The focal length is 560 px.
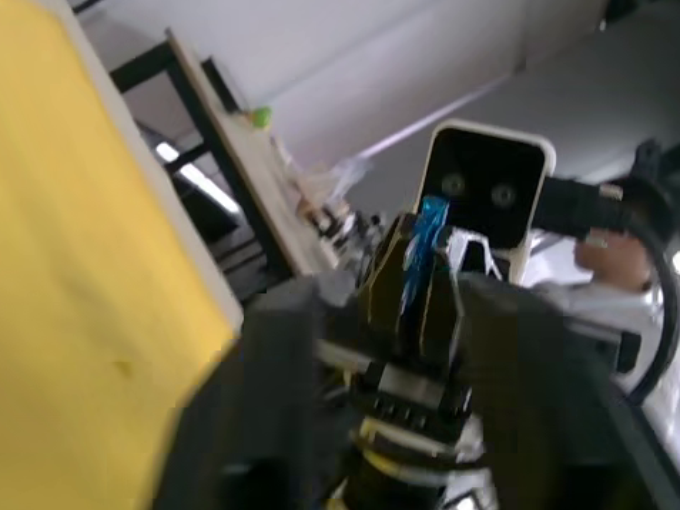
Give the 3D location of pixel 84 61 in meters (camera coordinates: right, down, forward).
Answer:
(-0.292, -0.221, 0.621)

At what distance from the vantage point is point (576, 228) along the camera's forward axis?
21.0 centimetres

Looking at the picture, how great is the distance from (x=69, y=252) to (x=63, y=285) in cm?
3.7

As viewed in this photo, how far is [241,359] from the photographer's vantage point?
0.237ft

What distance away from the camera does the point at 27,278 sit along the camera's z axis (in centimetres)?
30.9

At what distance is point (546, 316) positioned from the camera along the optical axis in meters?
0.079

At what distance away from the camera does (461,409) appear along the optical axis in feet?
0.615

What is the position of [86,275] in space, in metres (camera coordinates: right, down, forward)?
(-0.172, 0.014, 0.373)

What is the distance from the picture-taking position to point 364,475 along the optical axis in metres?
0.220

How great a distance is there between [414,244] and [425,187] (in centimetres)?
9.9

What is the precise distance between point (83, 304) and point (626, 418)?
1.132 ft

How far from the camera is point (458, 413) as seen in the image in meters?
0.188

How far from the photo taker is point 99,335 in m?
0.348

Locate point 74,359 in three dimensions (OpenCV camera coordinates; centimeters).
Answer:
(-14.9, 5.8, 30.9)

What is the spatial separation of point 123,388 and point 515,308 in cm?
31.2

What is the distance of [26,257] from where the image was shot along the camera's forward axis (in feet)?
1.044
